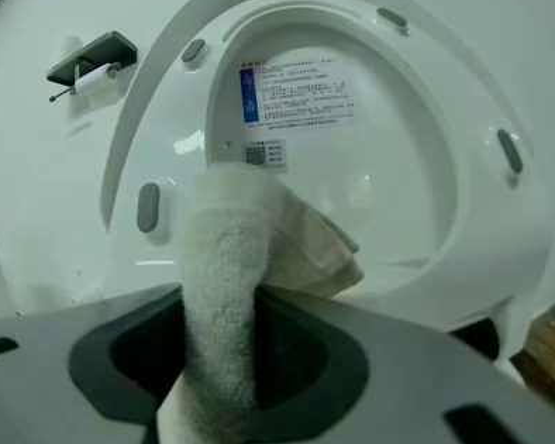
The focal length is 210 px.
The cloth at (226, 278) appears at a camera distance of 9 centimeters.
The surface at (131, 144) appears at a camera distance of 17 centimeters.
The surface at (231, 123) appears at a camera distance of 22 centimeters.
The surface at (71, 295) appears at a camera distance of 54 centimeters.
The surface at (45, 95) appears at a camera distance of 36 centimeters.
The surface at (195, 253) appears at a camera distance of 9 centimeters.
